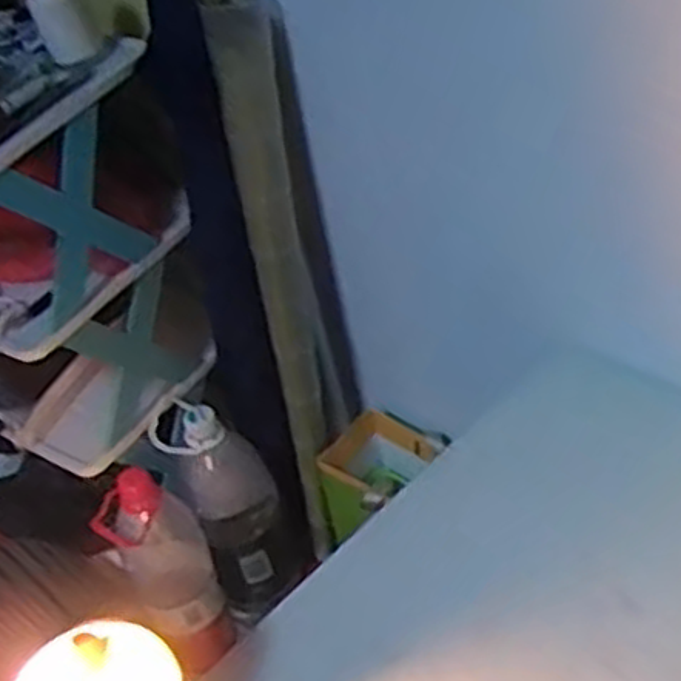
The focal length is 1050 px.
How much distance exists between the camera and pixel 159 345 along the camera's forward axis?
0.989m

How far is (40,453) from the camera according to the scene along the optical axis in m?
1.008

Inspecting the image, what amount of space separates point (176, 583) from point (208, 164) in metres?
0.415

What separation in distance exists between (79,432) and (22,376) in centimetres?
7.6

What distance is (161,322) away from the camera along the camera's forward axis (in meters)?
0.977

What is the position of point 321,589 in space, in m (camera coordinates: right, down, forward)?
(-0.013, 0.165, 0.685)

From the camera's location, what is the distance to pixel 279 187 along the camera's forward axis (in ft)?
3.030

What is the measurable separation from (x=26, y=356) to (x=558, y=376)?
435 millimetres

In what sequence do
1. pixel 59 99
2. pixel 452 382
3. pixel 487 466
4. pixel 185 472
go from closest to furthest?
pixel 487 466 < pixel 59 99 < pixel 185 472 < pixel 452 382

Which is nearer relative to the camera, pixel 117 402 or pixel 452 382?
pixel 117 402

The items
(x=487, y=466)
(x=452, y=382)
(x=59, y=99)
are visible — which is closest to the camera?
(x=487, y=466)

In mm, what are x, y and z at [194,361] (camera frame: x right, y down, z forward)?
(-140, 20, 1005)

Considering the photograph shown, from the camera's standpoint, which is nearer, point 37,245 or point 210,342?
point 37,245

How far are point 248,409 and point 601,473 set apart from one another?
390 millimetres

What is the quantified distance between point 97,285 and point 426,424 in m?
0.399

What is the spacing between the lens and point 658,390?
77.5 cm

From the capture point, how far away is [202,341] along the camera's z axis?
0.998m

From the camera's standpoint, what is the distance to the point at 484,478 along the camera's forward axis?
0.745m

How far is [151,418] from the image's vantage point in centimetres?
100.4

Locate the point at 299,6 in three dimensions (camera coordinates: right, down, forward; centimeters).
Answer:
(-3.4, -27.3, 86.9)

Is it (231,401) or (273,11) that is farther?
(231,401)

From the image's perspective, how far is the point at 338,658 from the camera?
657mm

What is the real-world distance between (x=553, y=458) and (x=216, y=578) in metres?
0.430
